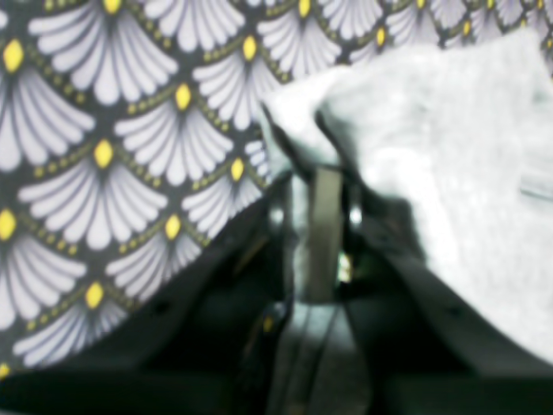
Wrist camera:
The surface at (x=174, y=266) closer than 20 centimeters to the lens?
Yes
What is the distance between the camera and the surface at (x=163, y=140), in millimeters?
The surface at (x=163, y=140) sits about 98 millimeters away.
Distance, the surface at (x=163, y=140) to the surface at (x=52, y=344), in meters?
0.066 meters or so.
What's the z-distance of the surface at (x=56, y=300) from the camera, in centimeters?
Around 9.2 centimeters.
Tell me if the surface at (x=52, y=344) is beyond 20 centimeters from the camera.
No
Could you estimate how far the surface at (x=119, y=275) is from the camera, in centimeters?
It's roughly 9.8 centimeters from the lens.
